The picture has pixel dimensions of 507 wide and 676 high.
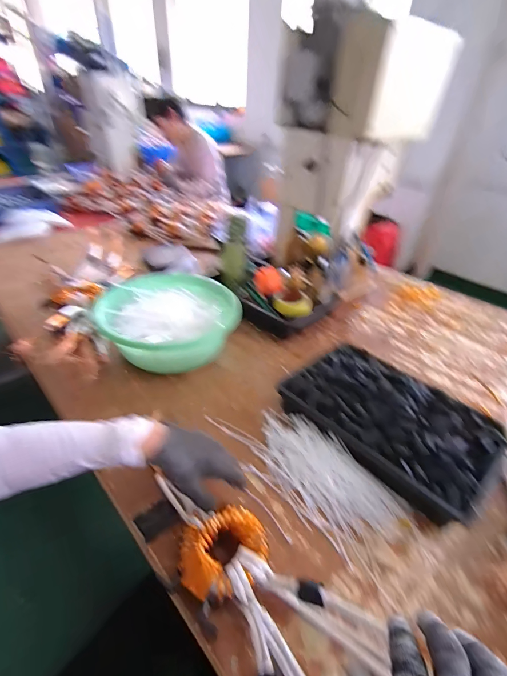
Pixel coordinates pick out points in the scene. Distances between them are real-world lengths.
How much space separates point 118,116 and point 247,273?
132.2 centimetres

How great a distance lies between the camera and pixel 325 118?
85.3 centimetres

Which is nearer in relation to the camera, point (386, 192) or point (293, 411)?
point (293, 411)

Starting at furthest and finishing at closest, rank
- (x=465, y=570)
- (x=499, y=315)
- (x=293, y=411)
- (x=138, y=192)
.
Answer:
(x=138, y=192), (x=499, y=315), (x=293, y=411), (x=465, y=570)

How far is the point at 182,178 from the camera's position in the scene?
6.312 feet

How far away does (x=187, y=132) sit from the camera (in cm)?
185.7

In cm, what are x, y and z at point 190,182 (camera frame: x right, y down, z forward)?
(-36.5, -87.8, 195.1)

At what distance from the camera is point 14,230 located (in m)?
1.351

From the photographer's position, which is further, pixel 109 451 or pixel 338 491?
pixel 338 491

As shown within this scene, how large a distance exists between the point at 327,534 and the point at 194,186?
6.439ft

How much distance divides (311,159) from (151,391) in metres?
0.735

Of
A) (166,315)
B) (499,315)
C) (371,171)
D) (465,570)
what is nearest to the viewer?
(465,570)

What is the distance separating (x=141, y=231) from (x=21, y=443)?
1199 millimetres

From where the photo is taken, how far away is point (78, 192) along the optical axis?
165.6cm

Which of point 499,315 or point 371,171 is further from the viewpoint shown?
point 499,315

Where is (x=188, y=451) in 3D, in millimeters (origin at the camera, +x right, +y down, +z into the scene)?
(-82, 145, 394)

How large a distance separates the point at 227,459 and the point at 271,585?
15.7 centimetres

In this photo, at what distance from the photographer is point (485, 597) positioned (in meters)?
0.396

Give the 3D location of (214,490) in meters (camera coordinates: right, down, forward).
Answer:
(-0.061, 0.245, 0.489)

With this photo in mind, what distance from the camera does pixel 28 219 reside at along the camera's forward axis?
136.4 centimetres

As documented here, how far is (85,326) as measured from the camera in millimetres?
755

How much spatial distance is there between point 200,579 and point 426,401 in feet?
1.593

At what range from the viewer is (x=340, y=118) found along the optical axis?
0.816 meters
